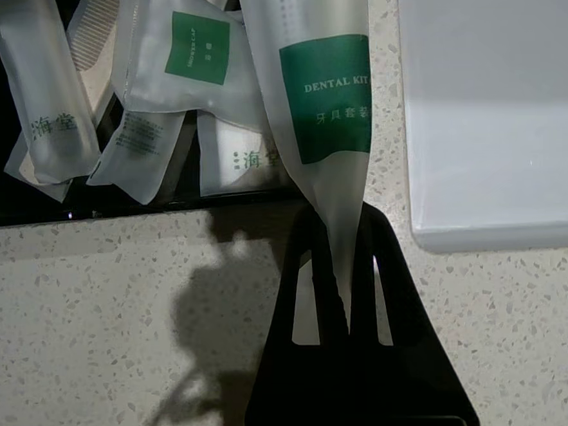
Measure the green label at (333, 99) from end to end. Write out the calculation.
Physical size: about 2.7 cm
Opposite edges: (321, 38), (343, 150)
Apparent size = sqrt((343 - 321)^2 + (150 - 38)^2) = 114 px
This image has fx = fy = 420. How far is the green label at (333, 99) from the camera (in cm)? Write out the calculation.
Depth = focal length * physical size / apparent size = 420 * 2.7 / 114 = 9.9 cm
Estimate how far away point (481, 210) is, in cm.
36.5
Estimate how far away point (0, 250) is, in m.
0.245
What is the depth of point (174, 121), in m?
0.216
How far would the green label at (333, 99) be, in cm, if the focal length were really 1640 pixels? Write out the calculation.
Depth = focal length * physical size / apparent size = 1640 * 2.7 / 114 = 38.8 cm
